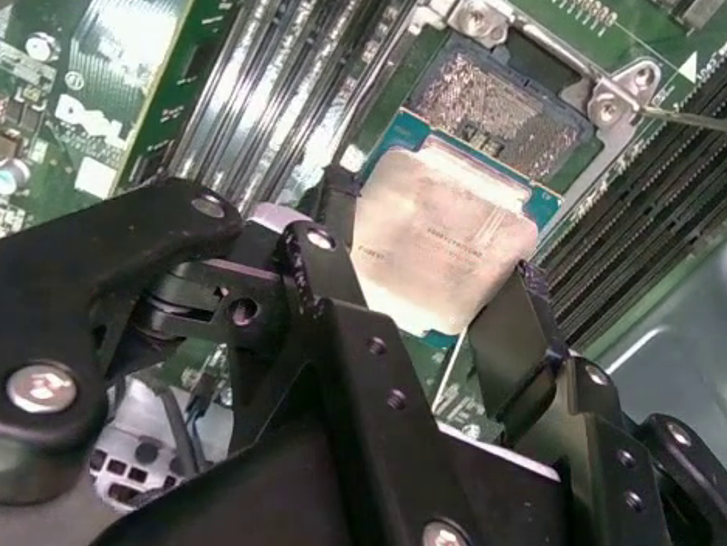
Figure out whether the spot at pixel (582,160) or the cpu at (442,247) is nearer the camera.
The cpu at (442,247), it seems.

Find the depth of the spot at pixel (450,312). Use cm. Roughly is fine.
15 cm, roughly.

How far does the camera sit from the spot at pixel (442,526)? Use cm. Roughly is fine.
The camera is 6 cm from the spot at pixel (442,526).

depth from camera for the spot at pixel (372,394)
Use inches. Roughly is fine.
3 in from the camera.

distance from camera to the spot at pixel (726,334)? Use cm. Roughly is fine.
19 cm from the camera.

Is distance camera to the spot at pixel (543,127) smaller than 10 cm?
No.

